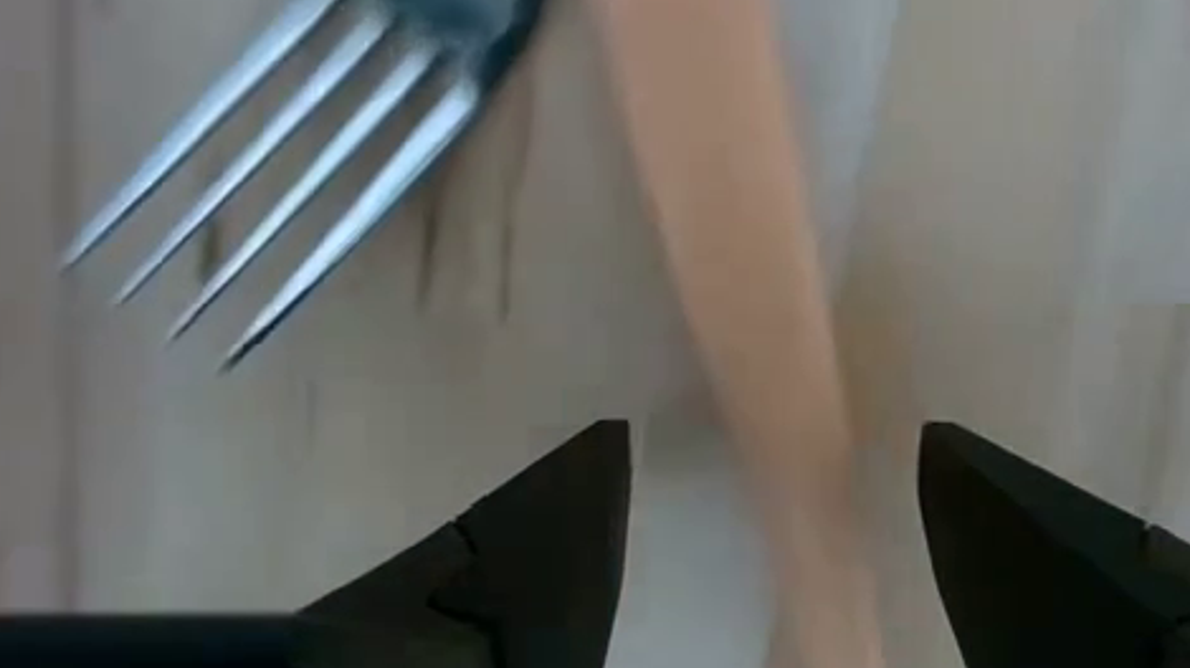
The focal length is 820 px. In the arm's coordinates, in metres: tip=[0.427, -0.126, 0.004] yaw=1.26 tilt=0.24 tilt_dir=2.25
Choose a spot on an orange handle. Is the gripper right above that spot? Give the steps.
Orange handle: at (727, 264)
Where the gripper would land: (755, 435)
Error right in the picture ≈ -0.005 m
Error up in the picture ≈ 0.025 m
Picture right, in the arm's axes = (cos(yaw), sin(yaw)) = (cos(1.26), sin(1.26)) = (0.306, 0.952)
Picture up, in the arm's axes = (-sin(yaw), cos(yaw)) = (-0.952, 0.306)
Move = error right × picture right + error up × picture up = -0.005 × (0.306, 0.952) + 0.025 × (-0.952, 0.306) = (-0.025, 0.003) m
Goal = tip + move = (0.427, -0.126) + (-0.025, 0.003) = (0.402, -0.123) m
Length of the move = √((-0.025)² + 0.003²) = 0.025 m
Lined up (within 0.02 m)? 0.025 ≥ 0.02, so no
